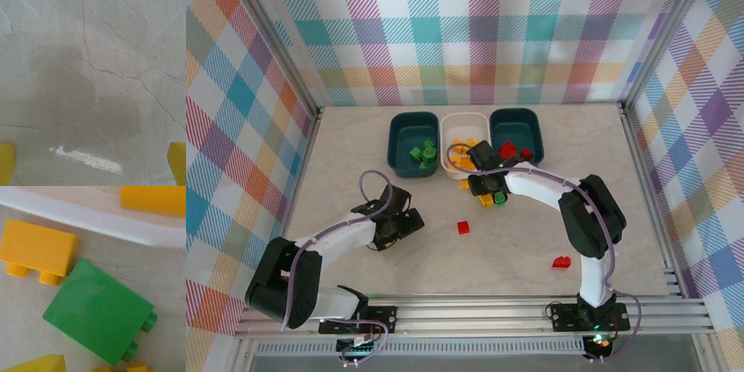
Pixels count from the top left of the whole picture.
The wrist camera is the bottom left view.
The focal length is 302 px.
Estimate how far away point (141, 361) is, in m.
0.14
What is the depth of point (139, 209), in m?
0.14
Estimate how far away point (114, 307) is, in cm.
12.9
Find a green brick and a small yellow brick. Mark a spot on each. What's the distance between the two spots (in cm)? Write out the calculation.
Green brick: pixel (101, 311), depth ~ 12.9 cm
Small yellow brick: pixel (36, 247), depth ~ 13.1 cm
Offset in the image plane ~ 4.0 cm
Depth offset = 13.1 - 12.9 = 0.2 cm
Total distance = sqrt(offset in the image plane**2 + depth offset**2) = sqrt(4.0**2 + 0.2**2) = 4.0 cm
